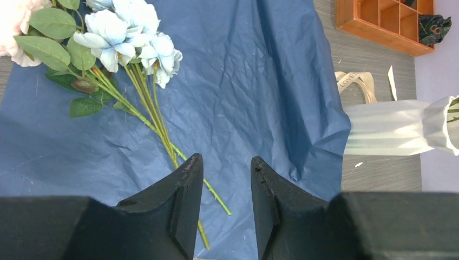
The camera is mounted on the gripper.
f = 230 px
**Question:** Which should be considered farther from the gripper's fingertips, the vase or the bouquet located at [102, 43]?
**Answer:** The vase.

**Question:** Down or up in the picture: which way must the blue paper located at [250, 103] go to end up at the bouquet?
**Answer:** Up.

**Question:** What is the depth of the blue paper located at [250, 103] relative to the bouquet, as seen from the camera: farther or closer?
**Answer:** Farther.

